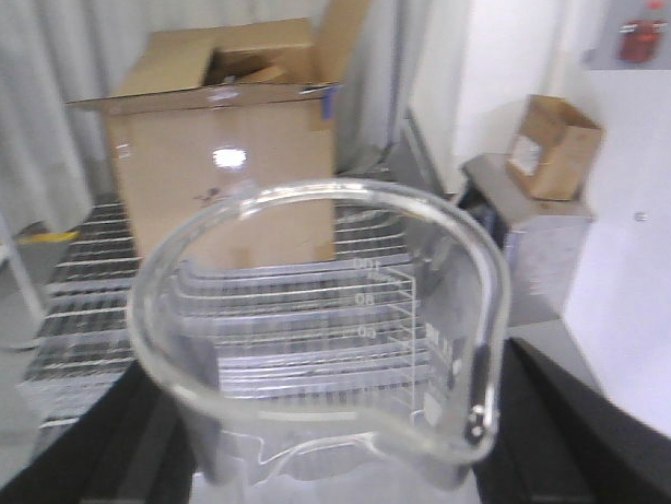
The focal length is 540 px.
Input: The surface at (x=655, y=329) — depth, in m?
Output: about 1.118 m
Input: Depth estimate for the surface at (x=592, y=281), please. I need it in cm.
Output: about 136.6 cm
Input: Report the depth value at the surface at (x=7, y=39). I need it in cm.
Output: about 153.3 cm
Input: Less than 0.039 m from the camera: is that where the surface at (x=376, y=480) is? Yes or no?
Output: no
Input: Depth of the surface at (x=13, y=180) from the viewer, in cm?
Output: about 183.3 cm
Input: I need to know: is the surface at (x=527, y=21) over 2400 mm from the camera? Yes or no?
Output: no
